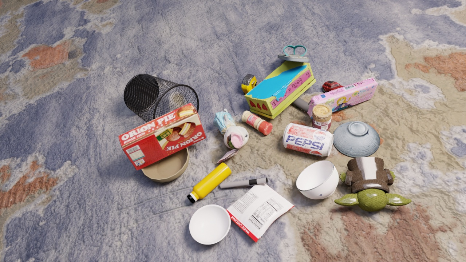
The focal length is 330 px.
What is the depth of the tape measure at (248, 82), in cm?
119.6
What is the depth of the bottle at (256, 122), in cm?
109.1
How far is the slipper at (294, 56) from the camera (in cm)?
116.4
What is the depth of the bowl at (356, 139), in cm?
98.8
